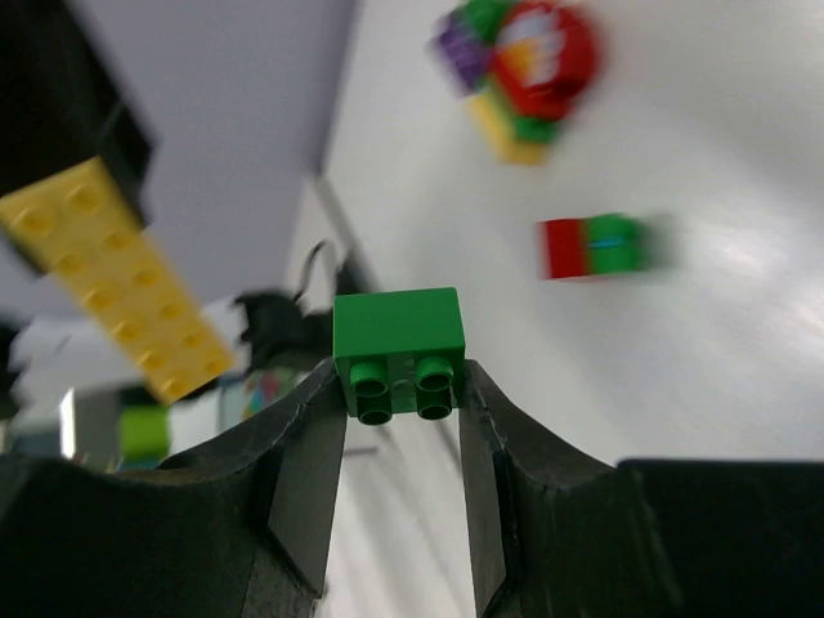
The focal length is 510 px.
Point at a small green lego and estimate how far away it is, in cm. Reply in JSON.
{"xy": [399, 340], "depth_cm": 12.3}
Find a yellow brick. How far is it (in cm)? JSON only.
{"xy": [72, 222], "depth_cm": 16.8}
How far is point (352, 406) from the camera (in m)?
0.138
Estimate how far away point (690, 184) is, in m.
0.248
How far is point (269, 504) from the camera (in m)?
0.072
